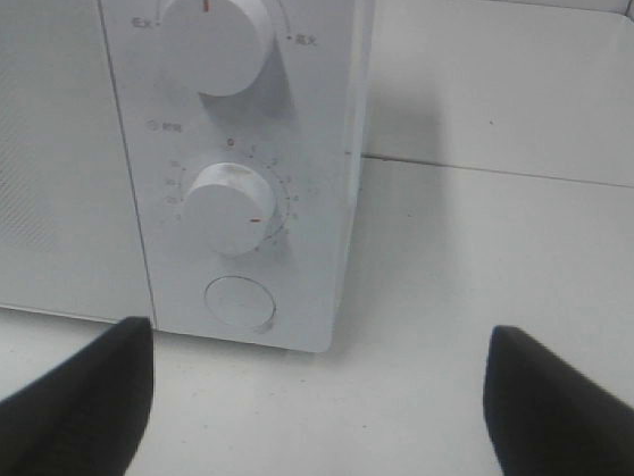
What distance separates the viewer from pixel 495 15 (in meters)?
0.898

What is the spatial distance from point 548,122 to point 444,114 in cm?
10.7

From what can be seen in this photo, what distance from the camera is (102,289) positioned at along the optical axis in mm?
297

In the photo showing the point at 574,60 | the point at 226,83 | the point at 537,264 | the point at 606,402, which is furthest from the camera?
the point at 574,60

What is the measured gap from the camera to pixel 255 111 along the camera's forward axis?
0.731ft

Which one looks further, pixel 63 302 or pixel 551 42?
pixel 551 42

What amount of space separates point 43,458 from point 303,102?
6.66 inches

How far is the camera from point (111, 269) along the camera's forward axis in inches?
11.31

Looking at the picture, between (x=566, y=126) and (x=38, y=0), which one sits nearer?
(x=38, y=0)

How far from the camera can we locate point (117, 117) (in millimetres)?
235

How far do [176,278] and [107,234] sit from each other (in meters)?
0.039

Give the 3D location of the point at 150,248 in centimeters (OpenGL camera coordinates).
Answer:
(-7.9, -0.5, -27.4)

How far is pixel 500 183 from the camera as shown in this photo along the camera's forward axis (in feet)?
1.580

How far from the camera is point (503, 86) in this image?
65.5cm

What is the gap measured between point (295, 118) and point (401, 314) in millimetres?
171

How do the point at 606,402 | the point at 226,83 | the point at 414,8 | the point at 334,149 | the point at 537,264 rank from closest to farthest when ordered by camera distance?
the point at 606,402 → the point at 226,83 → the point at 334,149 → the point at 537,264 → the point at 414,8

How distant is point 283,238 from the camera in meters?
0.258

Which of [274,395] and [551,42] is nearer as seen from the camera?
[274,395]

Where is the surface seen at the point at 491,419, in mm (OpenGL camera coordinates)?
(36, -38, -121)

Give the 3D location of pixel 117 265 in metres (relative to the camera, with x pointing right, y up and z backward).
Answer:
(-0.098, -0.013, -0.285)

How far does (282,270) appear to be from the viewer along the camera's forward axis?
0.270m

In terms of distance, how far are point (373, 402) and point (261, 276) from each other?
90mm

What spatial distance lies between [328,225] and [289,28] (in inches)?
3.42
